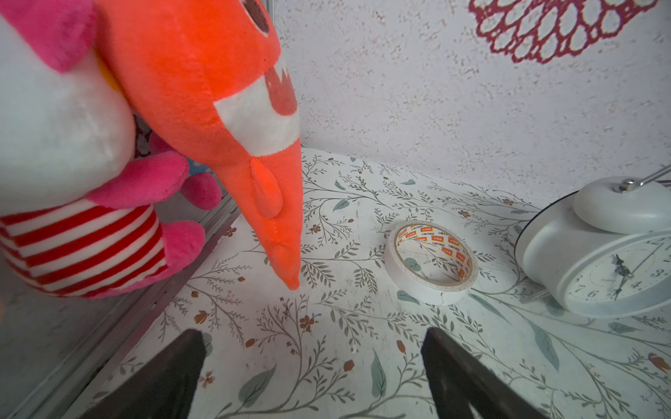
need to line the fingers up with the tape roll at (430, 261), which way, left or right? right
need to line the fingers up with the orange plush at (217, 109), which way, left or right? left
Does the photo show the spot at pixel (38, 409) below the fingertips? yes
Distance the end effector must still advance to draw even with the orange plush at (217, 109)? 0.045 metres
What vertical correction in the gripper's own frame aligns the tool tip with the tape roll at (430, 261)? 0.084 metres down
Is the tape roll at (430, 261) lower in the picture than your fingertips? no
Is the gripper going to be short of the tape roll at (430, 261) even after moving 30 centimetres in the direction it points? no
